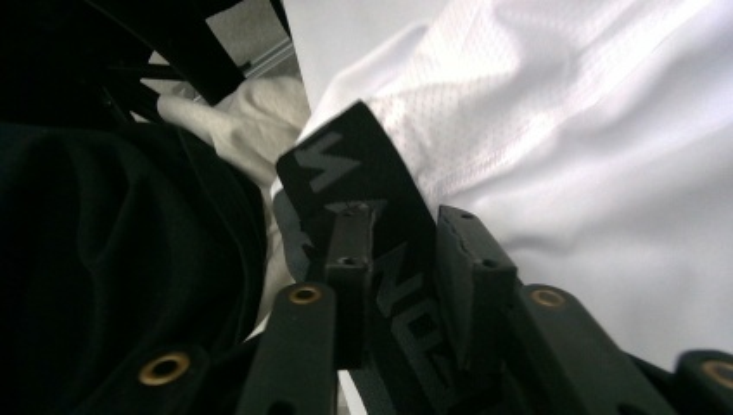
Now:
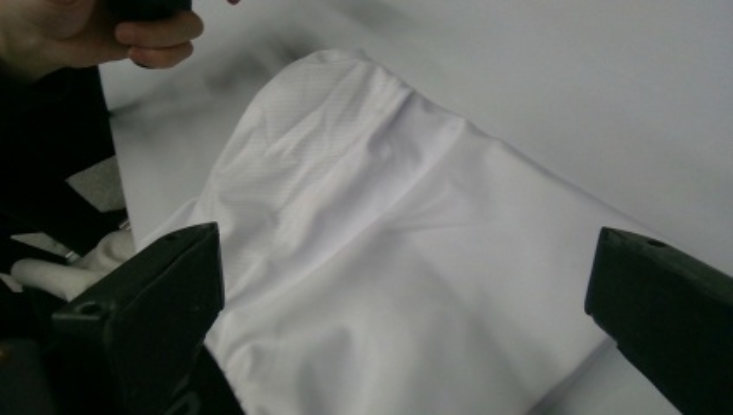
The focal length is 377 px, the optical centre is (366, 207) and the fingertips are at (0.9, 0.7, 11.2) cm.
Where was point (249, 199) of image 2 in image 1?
[539, 26]
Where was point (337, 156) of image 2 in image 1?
out of view
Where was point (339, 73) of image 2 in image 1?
out of view
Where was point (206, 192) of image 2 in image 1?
[457, 9]
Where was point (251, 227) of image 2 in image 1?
[540, 70]
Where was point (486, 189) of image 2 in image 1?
out of view
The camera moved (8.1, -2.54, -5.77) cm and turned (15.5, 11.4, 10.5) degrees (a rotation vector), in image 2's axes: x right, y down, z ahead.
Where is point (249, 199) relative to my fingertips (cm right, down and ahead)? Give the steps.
In image 1: (539, 26)
Lens distortion: small
Without the rotation = (539, 26) rotated by (-15.5, -11.4, -10.5) degrees = (422, 128)
Disparity in x = 422 - 249 = 173 px
Pixels from centre = 422 - 366 = 56 px
Depth = (focal length * move right - pixels from centre * move ahead) / disparity = (377 * 8.1 - 56 * (-5.77)) / 173 = (3053.7 - (-323.12)) / 173 = 3376.82 / 173 = 19.5 cm
Right of the camera = (x - centre x) * depth / focal length = (249 - 366) * 19.5 / 377 = -6.1 cm
Down from the camera = (y - centre y) * depth / focal length = (199 - 207) * 19.5 / 377 = -0.4 cm
From the fingertips = (right, down, depth) - fingertips = (-6.1, -0.4, 19.5) - (0.9, 0.7, 11.2) = (-7.0, -1.1, 8.3) cm
Would closing now pinch that exact spot? no
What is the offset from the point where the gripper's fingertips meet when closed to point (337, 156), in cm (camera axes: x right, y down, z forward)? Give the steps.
In image 1: out of view, so can't triangulate
Estimated depth ≈ 19.6 cm
Right of the camera = (x - centre x) * depth / focal length = (337 - 366) * 19.6 / 377 = -1.5 cm
Down from the camera = (y - centre y) * depth / focal length = (156 - 207) * 19.6 / 377 = -2.7 cm
From the fingertips = (right, down, depth) - fingertips = (-1.5, -2.7, 19.6) - (0.9, 0.7, 11.2) = (-2.4, -3.4, 8.4) cm
Would closing now pinch that exact spot? no
